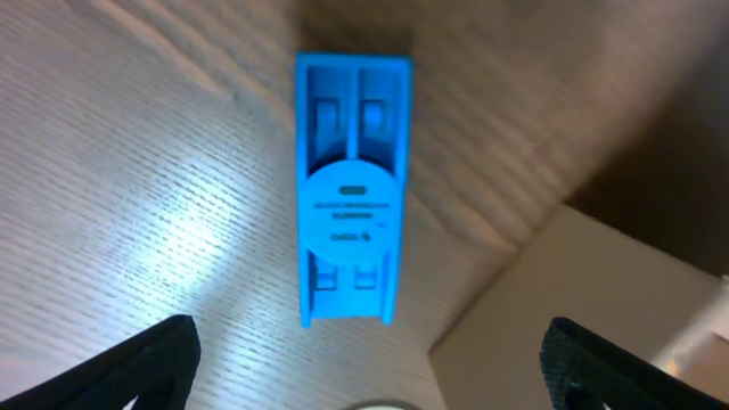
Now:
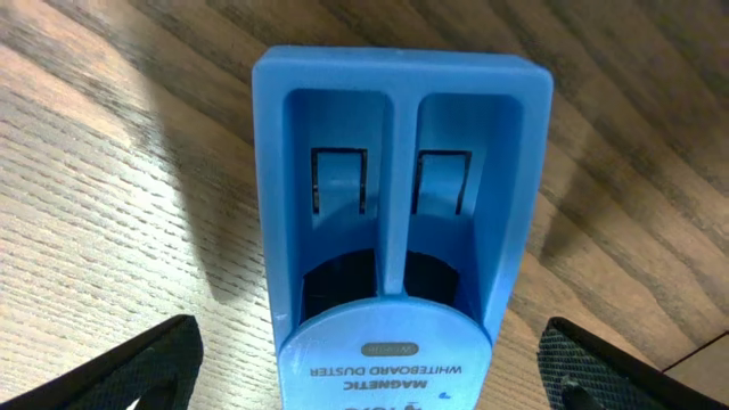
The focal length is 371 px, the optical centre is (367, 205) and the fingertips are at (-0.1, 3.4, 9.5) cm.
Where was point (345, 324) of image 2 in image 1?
[331, 173]
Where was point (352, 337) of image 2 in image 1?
[334, 182]
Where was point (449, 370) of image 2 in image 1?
[382, 206]
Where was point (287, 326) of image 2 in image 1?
[303, 179]
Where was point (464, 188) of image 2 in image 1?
[383, 120]
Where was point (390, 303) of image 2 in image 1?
[351, 161]
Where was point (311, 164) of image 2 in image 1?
[313, 107]
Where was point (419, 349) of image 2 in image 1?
[367, 190]
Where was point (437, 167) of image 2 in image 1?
[371, 109]
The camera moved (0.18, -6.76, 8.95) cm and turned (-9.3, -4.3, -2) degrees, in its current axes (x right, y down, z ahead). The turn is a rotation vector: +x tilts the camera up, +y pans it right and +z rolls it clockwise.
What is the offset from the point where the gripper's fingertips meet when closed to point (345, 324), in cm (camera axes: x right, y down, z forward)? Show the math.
Match in image 1: (331, 173)
Lens distortion: small
Without the rotation = (331, 173) rotated by (9.3, 4.3, 2) degrees = (361, 110)
Parallax in y = 110 - 324 = -214 px
Pixels from centre = 110 - 205 = -95 px
Depth = (focal length * move down - pixels from centre * move ahead) / parallax = (371 * (-6.76) - (-95) * 8.95) / (-214) = (-2507.96 - (-850.25)) / (-214) = -1657.71 / (-214) = 7.7 cm
Right of the camera = (x - centre x) * depth / focal length = (345 - 367) * 7.7 / 371 = -0.5 cm
Down from the camera = (y - centre y) * depth / focal length = (324 - 205) * 7.7 / 371 = 2.5 cm
Offset = (right, down, depth) - fingertips = (-0.5, 2.5, 7.7) - (-0.1, 3.4, 9.5) = (-0.4, -0.9, -1.8) cm
Between the fingers? maybe
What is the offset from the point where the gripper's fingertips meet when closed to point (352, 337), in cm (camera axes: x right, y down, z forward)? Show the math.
Match in image 1: (334, 182)
Lens distortion: small
Without the rotation = (334, 182) rotated by (9.3, 4.3, 2) degrees = (363, 120)
Parallax in y = 120 - 337 = -217 px
Pixels from centre = 120 - 205 = -85 px
Depth = (focal length * move down - pixels from centre * move ahead) / parallax = (371 * (-6.76) - (-85) * 8.95) / (-217) = (-2507.96 - (-760.75)) / (-217) = -1747.21 / (-217) = 8.1 cm
Right of the camera = (x - centre x) * depth / focal length = (352 - 367) * 8.1 / 371 = -0.3 cm
Down from the camera = (y - centre y) * depth / focal length = (337 - 205) * 8.1 / 371 = 2.9 cm
Offset = (right, down, depth) - fingertips = (-0.3, 2.9, 8.1) - (-0.1, 3.4, 9.5) = (-0.2, -0.5, -1.4) cm
Between the fingers? maybe
